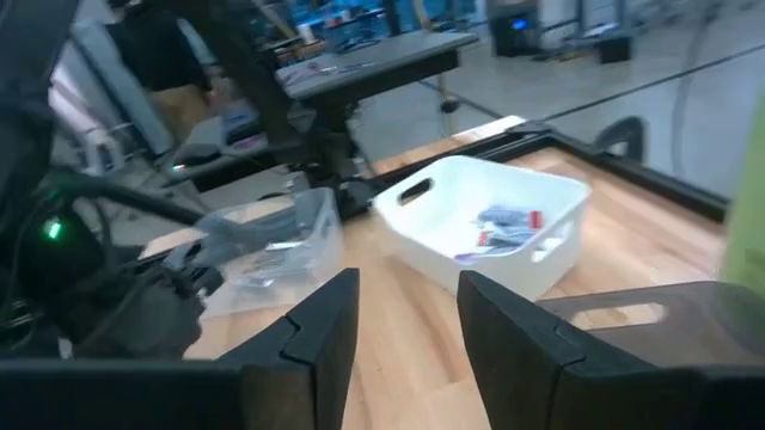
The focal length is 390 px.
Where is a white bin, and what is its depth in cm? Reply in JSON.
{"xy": [471, 184], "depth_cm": 46.3}
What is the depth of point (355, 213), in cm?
59.2
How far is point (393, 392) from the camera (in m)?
0.323
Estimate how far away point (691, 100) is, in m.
2.556
